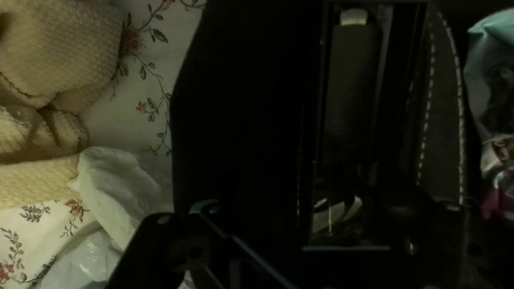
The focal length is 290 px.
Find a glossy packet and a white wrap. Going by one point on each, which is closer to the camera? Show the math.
Glossy packet: at (487, 80), depth ≈ 17.6 cm
White wrap: at (115, 180), depth ≈ 22.1 cm
Compare the depths: 17.6 < 22.1
Closer: glossy packet
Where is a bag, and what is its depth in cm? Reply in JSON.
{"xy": [237, 104], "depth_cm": 15.1}
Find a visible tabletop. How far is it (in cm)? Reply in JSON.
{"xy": [146, 92], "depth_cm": 26.5}
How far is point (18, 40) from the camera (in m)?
0.198
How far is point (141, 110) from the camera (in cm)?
26.9
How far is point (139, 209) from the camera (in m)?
0.212
